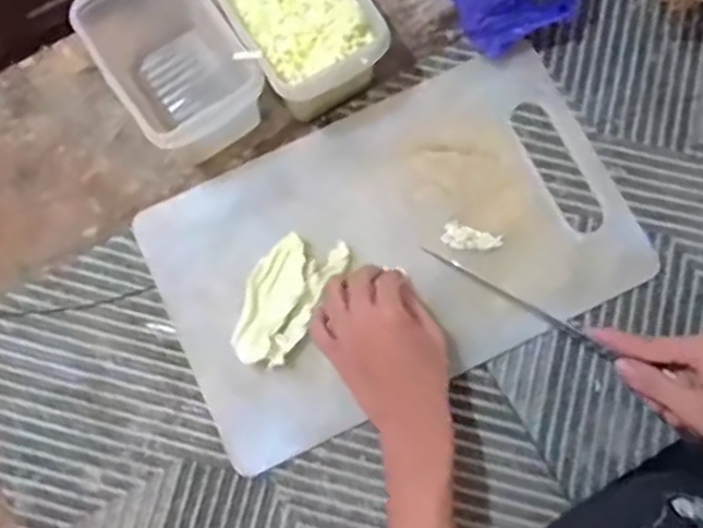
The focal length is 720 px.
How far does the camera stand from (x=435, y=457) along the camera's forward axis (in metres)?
0.507

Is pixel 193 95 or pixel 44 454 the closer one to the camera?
pixel 44 454

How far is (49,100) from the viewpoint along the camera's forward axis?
2.246 feet

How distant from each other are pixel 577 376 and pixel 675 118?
0.252m

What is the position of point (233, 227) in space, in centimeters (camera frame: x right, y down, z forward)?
(-10.4, -3.2, 63.8)

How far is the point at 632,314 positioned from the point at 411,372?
0.723 feet

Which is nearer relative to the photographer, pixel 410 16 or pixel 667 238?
pixel 667 238

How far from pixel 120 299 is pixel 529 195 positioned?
1.215 ft

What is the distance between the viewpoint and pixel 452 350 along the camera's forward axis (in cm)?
60.8

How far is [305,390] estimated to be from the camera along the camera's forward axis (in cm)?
60.6

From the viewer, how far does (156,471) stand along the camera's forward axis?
1.969 ft

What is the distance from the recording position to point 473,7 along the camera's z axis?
0.610m

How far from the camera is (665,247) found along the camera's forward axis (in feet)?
2.042

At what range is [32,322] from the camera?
2.073ft

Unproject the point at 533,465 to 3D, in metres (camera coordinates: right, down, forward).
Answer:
(0.150, 0.166, 0.593)

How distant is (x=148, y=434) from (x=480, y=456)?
0.277 m

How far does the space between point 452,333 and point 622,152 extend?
225 millimetres

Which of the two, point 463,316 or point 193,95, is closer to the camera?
point 463,316

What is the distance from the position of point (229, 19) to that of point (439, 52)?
0.201m

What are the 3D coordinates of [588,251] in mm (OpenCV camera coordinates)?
(205, -11, 625)

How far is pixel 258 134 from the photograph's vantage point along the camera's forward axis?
0.667 m
